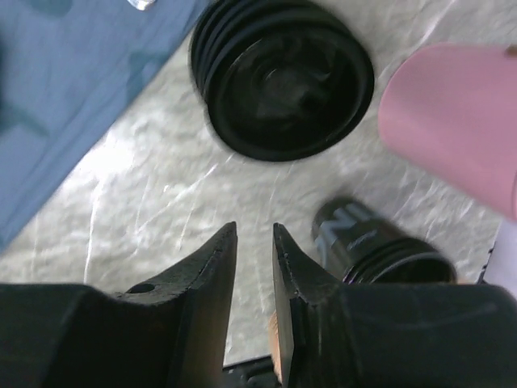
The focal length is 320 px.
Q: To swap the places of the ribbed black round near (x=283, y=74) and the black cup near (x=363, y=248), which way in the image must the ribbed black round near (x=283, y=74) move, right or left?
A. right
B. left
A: A
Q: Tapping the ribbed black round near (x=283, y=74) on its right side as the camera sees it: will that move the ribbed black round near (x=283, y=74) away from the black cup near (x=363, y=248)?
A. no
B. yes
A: B
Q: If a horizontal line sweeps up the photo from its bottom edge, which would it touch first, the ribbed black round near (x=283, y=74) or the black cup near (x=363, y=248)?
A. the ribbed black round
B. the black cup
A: B
